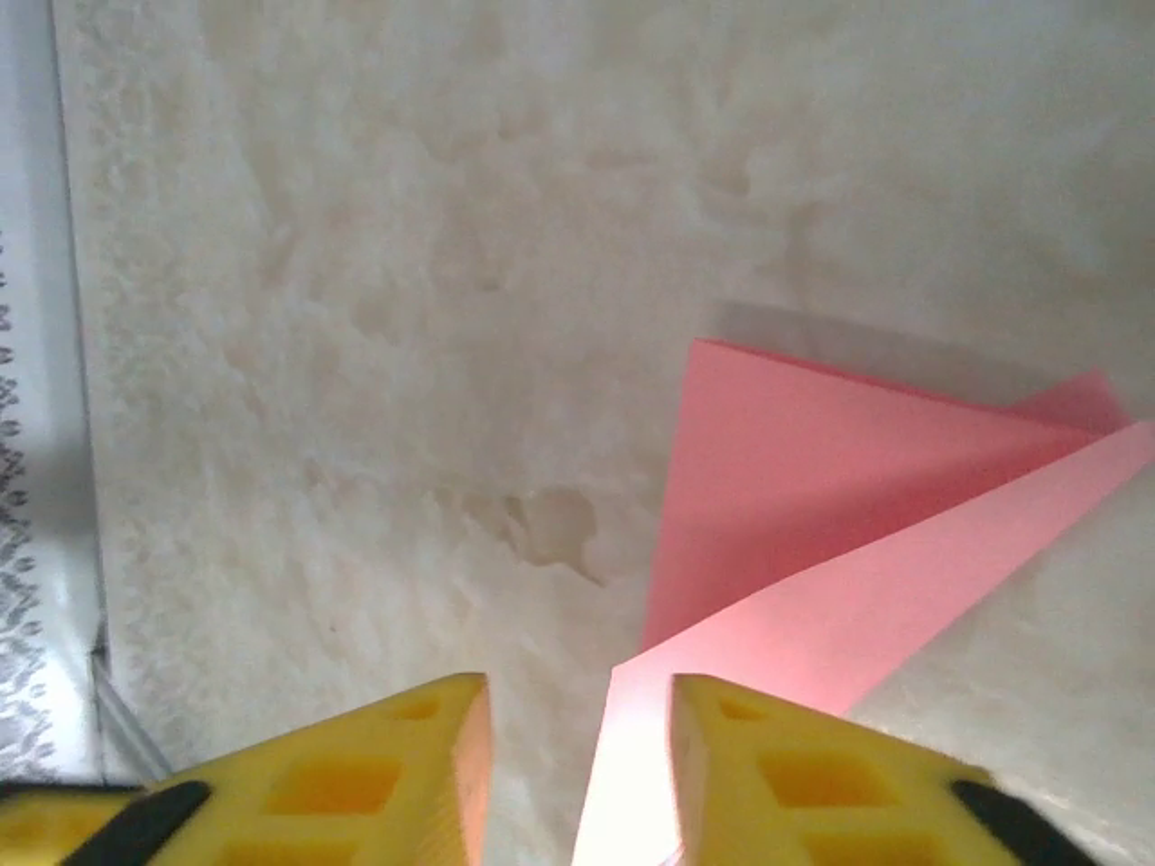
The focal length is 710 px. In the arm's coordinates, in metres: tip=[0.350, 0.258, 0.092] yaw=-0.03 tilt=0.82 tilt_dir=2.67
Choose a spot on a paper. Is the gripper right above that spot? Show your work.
Paper: at (843, 513)
Going straight down, the gripper lands at: (846, 568)
Error right in the image: about -0.001 m
Error up in the image: about 0.011 m
Image right, in the arm's axes = (cos(yaw), sin(yaw)) = (cos(-0.03), sin(-0.03)) = (1.000, -0.030)
Image up, in the arm's axes = (-sin(yaw), cos(yaw)) = (0.030, 1.000)
Move = error right * image right + error up * image up = -0.001 * (1.000, -0.030) + 0.011 * (0.030, 1.000) = (-0.001, 0.011) m
Goal = tip + move = (0.350, 0.258) + (-0.001, 0.011) = (0.349, 0.269) m
Distance to move = sqrt((-0.001)^2 + 0.011^2) = 0.011 m
Lined up (within 0.02 m)? 0.011 < 0.02, so yes
